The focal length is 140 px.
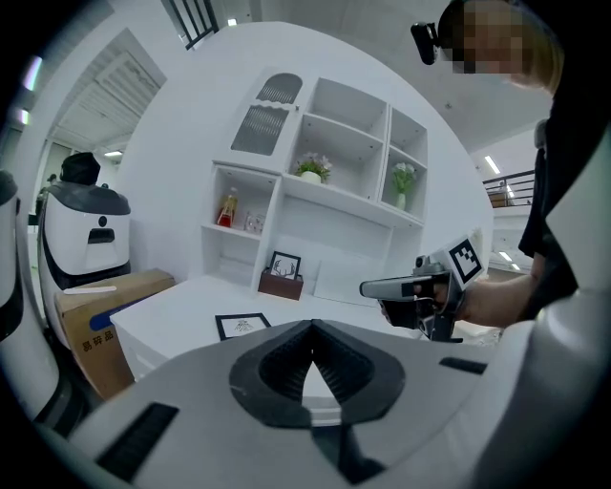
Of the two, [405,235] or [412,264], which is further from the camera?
[405,235]

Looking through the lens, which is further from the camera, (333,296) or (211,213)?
(333,296)

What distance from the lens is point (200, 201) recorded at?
1.592 feet

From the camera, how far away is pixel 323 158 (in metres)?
0.599

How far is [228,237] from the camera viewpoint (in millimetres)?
745

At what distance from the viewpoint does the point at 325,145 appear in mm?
701

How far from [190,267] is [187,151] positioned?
0.777m

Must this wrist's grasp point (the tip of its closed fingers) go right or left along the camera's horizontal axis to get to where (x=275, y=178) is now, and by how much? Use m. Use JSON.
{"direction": "left", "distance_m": 0.134}

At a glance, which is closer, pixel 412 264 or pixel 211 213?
pixel 211 213

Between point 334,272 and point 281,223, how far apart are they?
0.406 meters

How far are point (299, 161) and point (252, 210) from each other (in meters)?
0.360

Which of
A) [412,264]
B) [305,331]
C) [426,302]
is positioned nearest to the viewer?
[305,331]

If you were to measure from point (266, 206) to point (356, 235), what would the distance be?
535mm

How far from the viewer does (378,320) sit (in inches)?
25.07

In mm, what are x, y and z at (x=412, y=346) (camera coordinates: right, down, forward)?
(55, 53, 57)

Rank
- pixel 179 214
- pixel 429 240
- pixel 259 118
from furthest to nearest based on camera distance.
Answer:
pixel 429 240 → pixel 179 214 → pixel 259 118

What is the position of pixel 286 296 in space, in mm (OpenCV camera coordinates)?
(-99, 236, 652)

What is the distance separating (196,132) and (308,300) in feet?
4.190

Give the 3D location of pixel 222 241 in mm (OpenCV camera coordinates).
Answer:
(-469, -29, 726)

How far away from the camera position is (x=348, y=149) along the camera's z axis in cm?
67.7

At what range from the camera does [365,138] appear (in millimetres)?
557

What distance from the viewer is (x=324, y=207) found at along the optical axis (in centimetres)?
79.4

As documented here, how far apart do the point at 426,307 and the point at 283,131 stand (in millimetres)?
703

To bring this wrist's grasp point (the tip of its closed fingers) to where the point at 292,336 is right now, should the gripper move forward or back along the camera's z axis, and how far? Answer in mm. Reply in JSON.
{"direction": "back", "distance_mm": 27}

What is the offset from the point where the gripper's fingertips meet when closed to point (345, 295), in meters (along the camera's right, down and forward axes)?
(0.205, 0.230, 0.681)

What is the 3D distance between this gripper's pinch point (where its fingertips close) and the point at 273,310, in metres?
0.468

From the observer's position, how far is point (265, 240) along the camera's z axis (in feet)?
1.835
